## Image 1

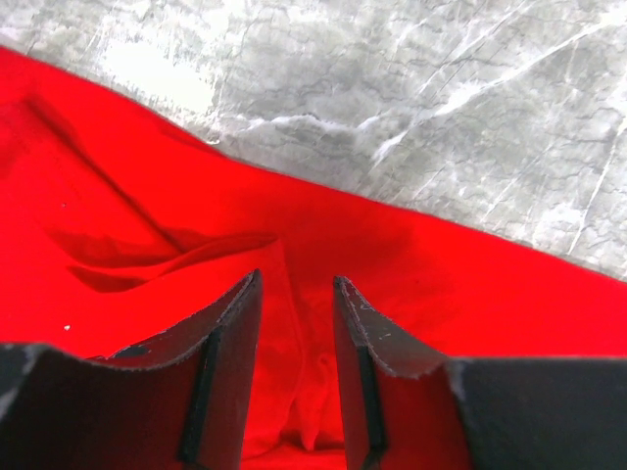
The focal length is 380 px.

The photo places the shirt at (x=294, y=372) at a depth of 21.1 cm.
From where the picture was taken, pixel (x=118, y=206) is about 16.9 cm away.
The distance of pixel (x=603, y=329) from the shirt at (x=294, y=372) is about 20.6 cm.
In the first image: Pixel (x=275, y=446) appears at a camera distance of 22.5 cm.
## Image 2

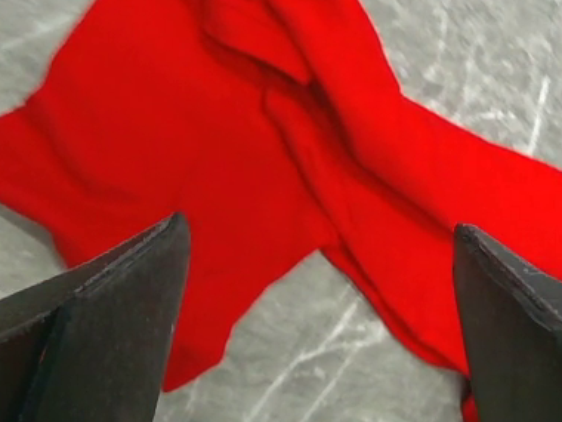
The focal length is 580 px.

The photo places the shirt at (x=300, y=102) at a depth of 34.5 cm.
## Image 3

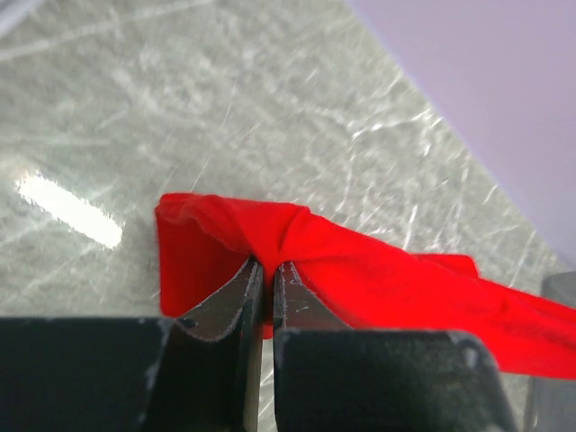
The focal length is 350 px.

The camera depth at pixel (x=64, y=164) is 28.6 cm.
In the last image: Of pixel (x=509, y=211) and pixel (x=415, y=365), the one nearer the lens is pixel (x=415, y=365).
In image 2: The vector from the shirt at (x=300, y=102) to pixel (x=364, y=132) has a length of 4.2 cm.
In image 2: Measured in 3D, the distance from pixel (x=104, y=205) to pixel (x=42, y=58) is 8.0 cm.
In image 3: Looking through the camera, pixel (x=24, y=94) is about 27.8 cm away.
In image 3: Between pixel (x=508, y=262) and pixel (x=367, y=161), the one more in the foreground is pixel (x=367, y=161).
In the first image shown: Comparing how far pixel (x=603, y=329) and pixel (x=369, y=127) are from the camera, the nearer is pixel (x=369, y=127).
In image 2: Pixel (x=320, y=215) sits 35.9 cm from the camera.
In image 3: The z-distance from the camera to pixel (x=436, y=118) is 56.2 cm.
